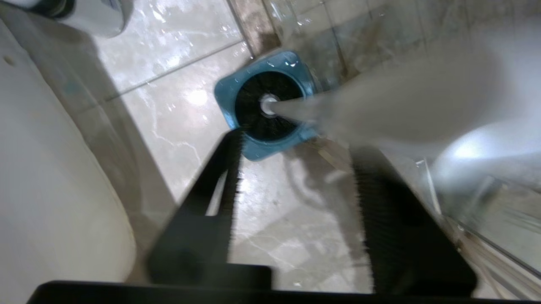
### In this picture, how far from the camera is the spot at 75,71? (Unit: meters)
0.411 m, roughly.

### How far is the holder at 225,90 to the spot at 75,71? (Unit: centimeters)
28.0 cm or so.

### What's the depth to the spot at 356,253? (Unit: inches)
Somewhere near 22.8 in.

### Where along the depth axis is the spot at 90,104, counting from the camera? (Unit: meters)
0.426 m or so.

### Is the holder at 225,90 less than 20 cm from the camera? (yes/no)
No

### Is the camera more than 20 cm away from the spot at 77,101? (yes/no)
Yes

